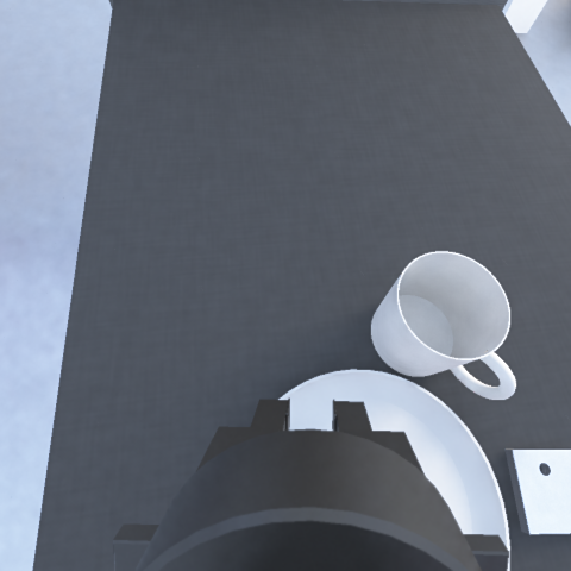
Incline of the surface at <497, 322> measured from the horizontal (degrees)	89 deg
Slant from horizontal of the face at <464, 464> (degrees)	18 deg
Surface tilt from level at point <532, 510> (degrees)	2 deg
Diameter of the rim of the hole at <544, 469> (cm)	1.0 centimeters
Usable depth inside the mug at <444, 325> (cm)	8.0 centimeters
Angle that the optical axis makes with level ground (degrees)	66 deg
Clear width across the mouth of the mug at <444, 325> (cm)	8.3 centimeters
